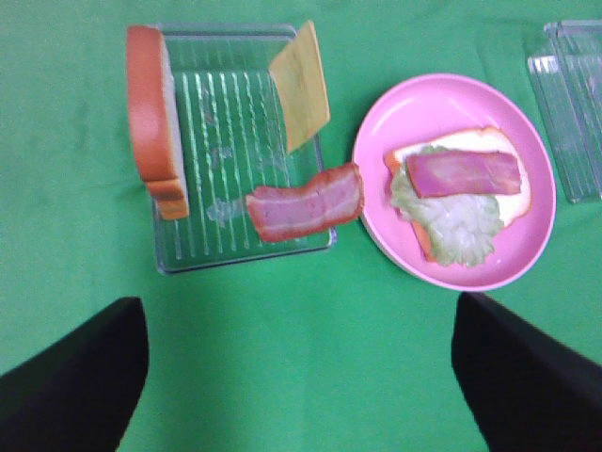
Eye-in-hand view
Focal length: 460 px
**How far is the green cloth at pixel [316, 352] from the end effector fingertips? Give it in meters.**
0.280

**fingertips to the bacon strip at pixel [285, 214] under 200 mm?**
Nope

